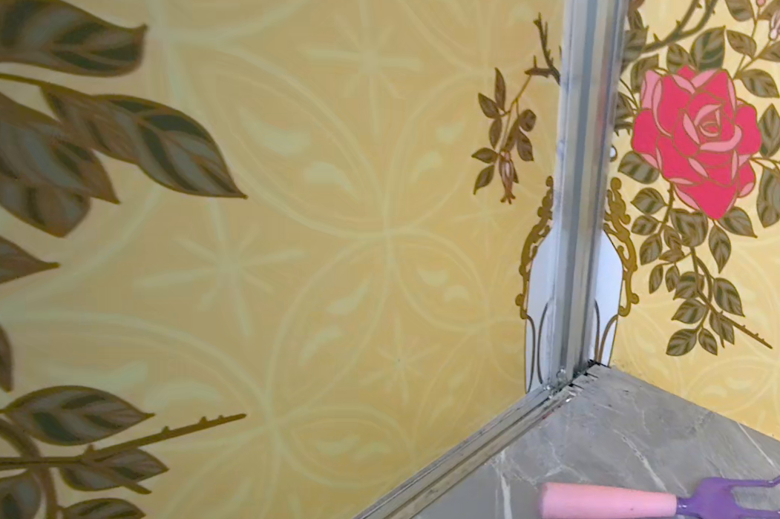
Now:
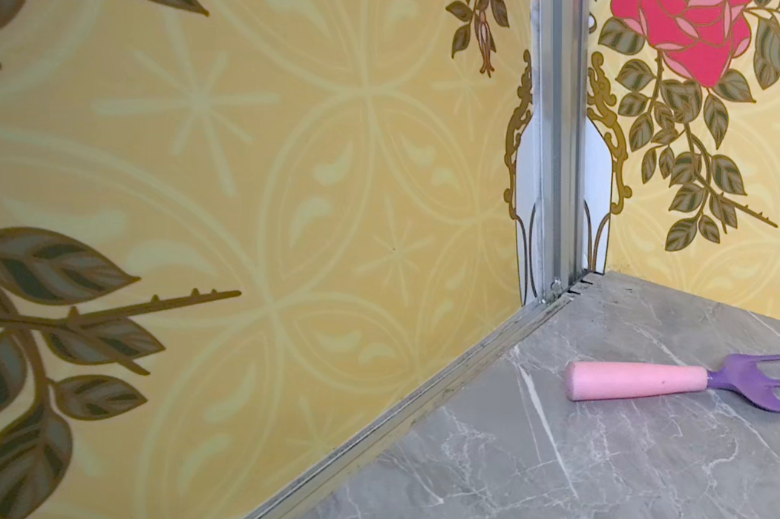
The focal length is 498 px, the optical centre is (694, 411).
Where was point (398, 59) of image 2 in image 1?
[420, 204]
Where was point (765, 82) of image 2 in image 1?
[766, 221]
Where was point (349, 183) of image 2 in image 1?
[361, 311]
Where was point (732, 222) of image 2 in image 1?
[729, 338]
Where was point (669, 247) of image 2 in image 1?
[670, 352]
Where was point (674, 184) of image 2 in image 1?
[677, 298]
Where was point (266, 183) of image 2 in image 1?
[281, 322]
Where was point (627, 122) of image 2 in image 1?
[639, 239]
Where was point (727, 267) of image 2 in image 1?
[723, 377]
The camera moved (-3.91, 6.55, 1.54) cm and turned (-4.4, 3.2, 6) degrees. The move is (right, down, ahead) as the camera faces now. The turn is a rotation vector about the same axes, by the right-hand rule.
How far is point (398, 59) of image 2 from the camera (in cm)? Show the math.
Match in image 1: (420, 204)
Lens distortion: small, but non-square pixels can throw off triangulation
Estimated depth ~ 30.6 cm
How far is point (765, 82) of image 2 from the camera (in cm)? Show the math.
Match in image 1: (766, 221)
Lens distortion: small, but non-square pixels can throw off triangulation
Estimated depth ~ 43.6 cm
